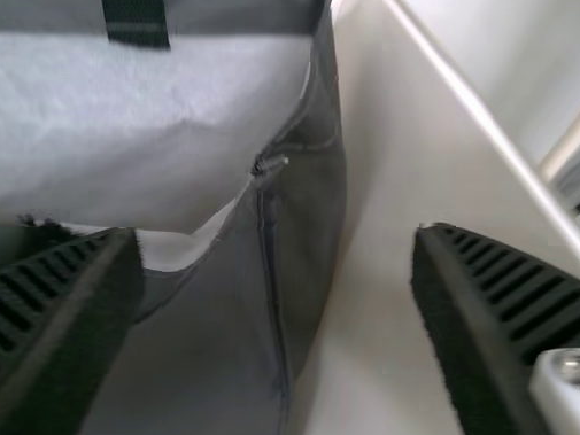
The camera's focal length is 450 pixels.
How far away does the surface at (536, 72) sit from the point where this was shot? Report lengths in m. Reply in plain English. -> The range from the camera to the surface at (536, 72) is 0.646 m.
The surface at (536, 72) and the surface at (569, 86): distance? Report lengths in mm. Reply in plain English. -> The distance separating the surface at (536, 72) and the surface at (569, 86) is roughly 73 mm.
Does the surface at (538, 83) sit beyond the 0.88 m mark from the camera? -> no
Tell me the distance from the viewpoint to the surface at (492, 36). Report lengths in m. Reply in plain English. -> Measured from the camera, the surface at (492, 36) is 0.586 m away.
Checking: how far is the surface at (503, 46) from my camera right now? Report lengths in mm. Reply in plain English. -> Measured from the camera, the surface at (503, 46) is 601 mm away.
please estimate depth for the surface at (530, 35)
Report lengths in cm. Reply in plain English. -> The camera sees the surface at (530, 35) at a depth of 59.4 cm.
